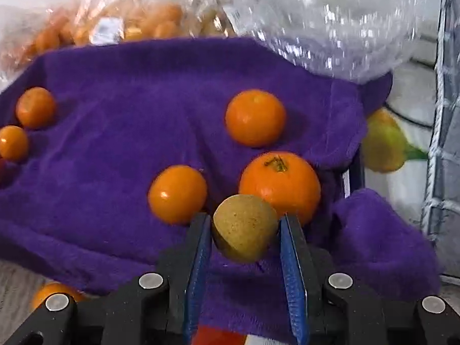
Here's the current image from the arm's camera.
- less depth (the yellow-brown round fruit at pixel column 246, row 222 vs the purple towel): The yellow-brown round fruit.
